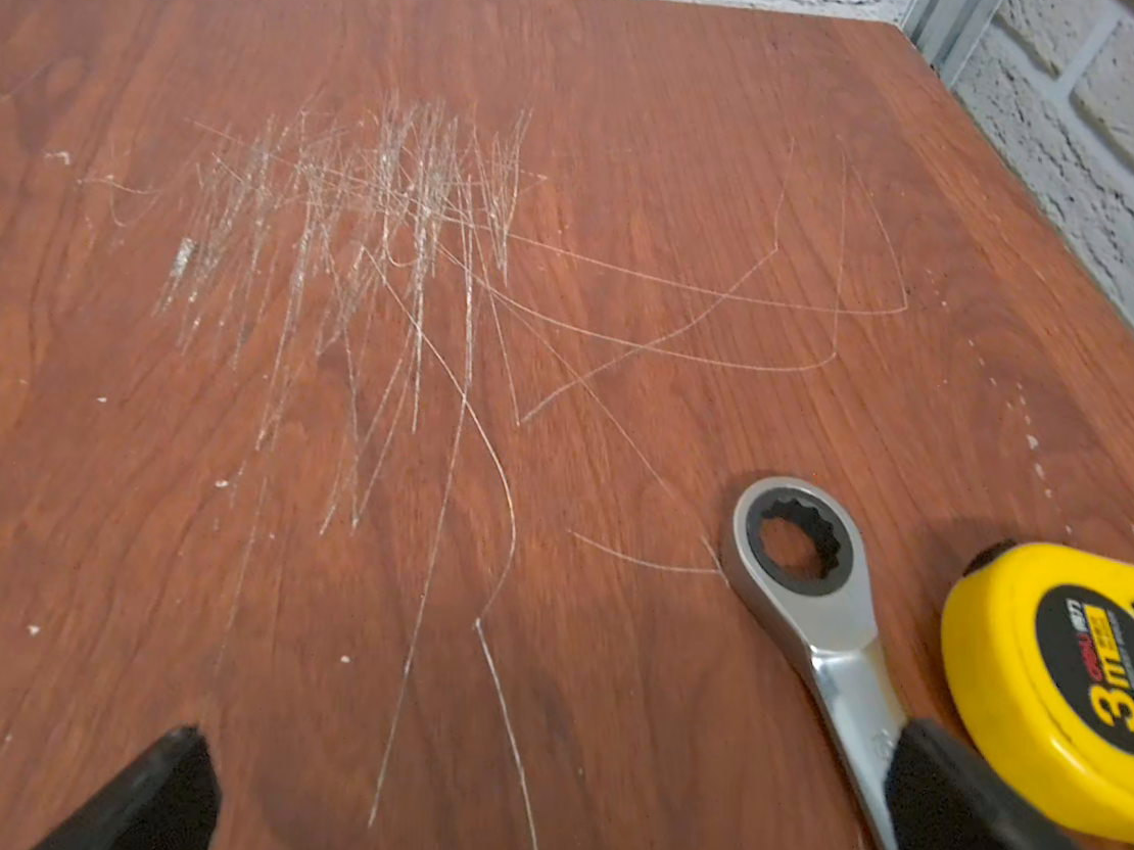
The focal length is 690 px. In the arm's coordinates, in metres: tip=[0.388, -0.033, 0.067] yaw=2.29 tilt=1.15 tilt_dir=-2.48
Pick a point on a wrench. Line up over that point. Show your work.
Wrench: pixel (819, 611)
Where the gripper would land: (521, 832)
Gap right in the picture ≈ 0.069 m
Gap up in the picture ≈ 0.044 m
Picture right, in the arm's axes = (cos(yaw), sin(yaw)) = (cos(2.29), sin(2.29)) = (-0.659, 0.752)
Picture up, in the arm's axes = (-sin(yaw), cos(yaw)) = (-0.752, -0.659)
Move = gap right × picture right + gap up × picture up = 0.069 × (-0.659, 0.752) + 0.044 × (-0.752, -0.659) = (-0.079, 0.023) m
New position = tip + move = (0.388, -0.033) + (-0.079, 0.023) = (0.309, -0.010) m
Distance to move = √((-0.079)² + 0.023²) = 0.082 m
Lined up before the move (within 0.02 m)? 0.082 ≥ 0.02, so no
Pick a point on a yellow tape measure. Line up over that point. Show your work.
Yellow tape measure: pixel (1090, 695)
Where the gripper would land: (521, 832)
Gap right in the picture ≈ 0.126 m
Gap up in the picture ≈ 0.027 m
Picture right, in the arm's axes = (cos(yaw), sin(yaw)) = (cos(2.29), sin(2.29)) = (-0.659, 0.752)
Picture up, in the arm's axes = (-sin(yaw), cos(yaw)) = (-0.752, -0.659)
Move = gap right × picture right + gap up × picture up = 0.126 × (-0.659, 0.752) + 0.027 × (-0.752, -0.659) = (-0.103, 0.077) m
New position = tip + move = (0.388, -0.033) + (-0.103, 0.077) = (0.285, 0.044) m
Distance to move = √((-0.103)² + 0.077²) = 0.129 m
Lined up before the move (within 0.02 m)? 0.129 ≥ 0.02, so no
